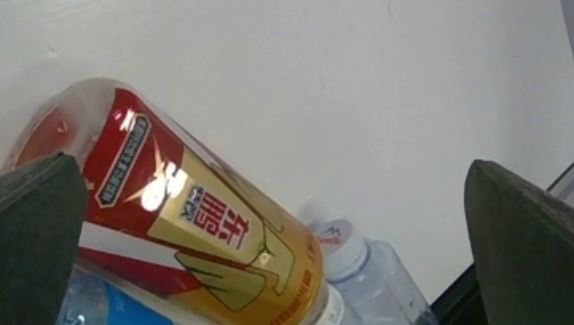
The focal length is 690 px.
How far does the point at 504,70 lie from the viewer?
2.012ft

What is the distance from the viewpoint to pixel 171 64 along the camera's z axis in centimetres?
35.7

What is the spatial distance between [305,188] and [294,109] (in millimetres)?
49

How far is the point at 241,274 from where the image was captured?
0.30m

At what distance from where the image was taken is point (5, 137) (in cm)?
29.6

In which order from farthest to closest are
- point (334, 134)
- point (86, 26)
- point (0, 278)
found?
point (334, 134), point (86, 26), point (0, 278)

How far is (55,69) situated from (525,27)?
1.579ft

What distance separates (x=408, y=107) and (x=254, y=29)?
0.16 metres

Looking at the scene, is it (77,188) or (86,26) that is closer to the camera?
(77,188)

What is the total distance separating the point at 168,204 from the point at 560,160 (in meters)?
0.52

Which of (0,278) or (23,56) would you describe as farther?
(23,56)

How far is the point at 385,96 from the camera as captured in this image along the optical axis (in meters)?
0.49

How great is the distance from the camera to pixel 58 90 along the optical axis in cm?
31.3

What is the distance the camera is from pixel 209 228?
0.29m

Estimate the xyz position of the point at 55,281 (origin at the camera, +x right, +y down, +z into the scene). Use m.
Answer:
(-0.045, 0.023, 0.136)

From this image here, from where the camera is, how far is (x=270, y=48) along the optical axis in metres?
0.41

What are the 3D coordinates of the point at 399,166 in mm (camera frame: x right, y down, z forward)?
(80, 2, 494)

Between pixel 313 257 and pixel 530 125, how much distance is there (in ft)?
1.26

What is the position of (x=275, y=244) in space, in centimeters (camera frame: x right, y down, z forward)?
(-0.6, 3.6, 31.8)

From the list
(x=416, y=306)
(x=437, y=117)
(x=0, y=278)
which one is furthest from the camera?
(x=437, y=117)

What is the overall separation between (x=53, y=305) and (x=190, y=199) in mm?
148

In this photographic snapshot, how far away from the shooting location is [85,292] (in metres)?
0.27
